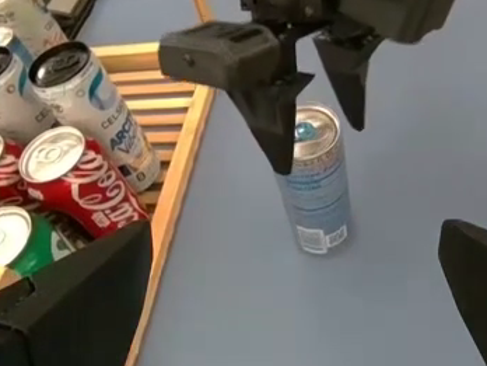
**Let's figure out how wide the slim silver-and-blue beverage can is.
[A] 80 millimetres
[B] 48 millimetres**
B

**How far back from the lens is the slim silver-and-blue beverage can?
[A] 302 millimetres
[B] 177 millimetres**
A

